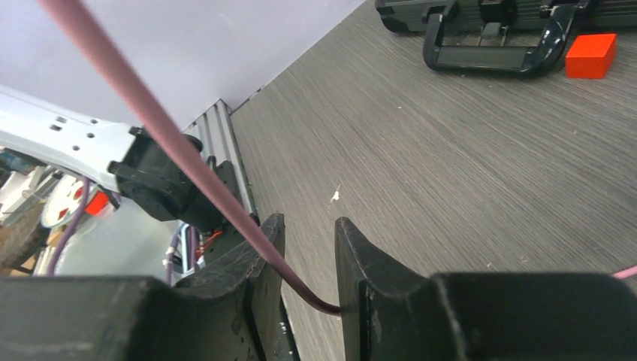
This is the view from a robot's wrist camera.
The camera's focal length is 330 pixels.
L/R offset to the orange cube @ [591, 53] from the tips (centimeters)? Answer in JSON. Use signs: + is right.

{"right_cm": 22.5}

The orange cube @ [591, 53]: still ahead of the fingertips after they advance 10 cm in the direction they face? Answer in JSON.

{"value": true}

